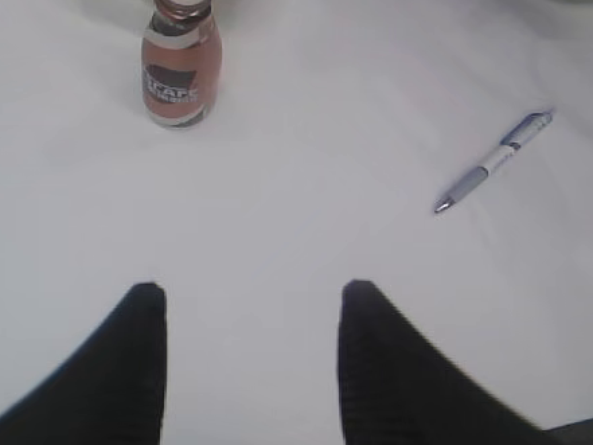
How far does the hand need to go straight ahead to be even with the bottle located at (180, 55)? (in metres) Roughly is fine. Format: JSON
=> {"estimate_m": 0.33}
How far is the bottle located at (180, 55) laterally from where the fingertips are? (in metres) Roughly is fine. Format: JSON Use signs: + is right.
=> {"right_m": -0.04}
